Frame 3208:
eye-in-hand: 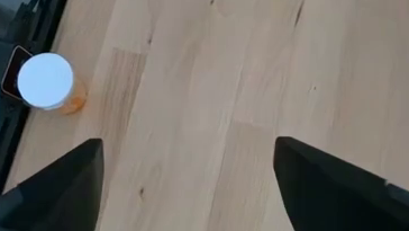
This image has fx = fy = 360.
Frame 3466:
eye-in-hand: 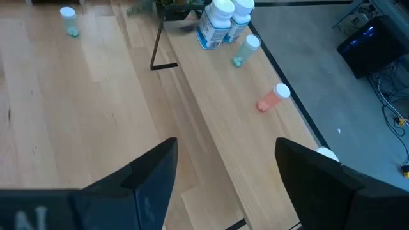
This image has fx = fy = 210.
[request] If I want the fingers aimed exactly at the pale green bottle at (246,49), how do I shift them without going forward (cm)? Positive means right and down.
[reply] (+6.3, -3.2)
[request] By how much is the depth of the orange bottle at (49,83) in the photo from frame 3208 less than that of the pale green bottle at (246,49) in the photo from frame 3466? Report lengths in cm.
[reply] 6.4
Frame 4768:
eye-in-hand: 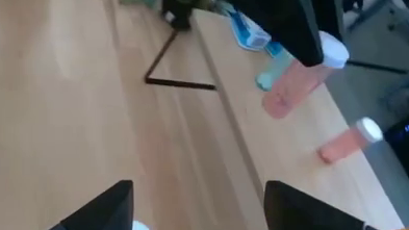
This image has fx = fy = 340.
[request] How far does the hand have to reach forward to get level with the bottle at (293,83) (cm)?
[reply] 12.5
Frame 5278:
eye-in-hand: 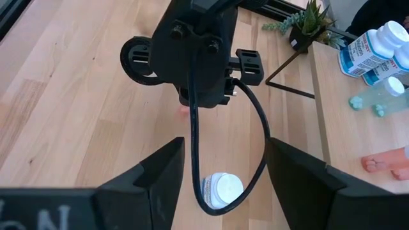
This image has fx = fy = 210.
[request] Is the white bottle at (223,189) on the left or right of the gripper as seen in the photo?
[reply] right
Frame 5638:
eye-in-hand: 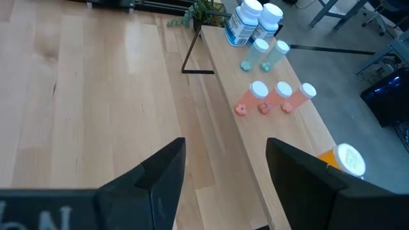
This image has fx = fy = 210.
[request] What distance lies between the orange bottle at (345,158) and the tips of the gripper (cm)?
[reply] 24.6
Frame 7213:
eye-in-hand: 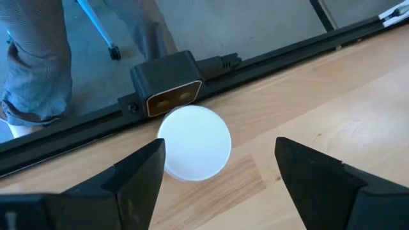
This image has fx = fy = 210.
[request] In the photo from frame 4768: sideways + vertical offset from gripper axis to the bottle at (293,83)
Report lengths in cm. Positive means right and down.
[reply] (+7.6, -1.4)
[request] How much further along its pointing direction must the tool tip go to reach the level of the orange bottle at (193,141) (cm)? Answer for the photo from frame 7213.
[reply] 1.7
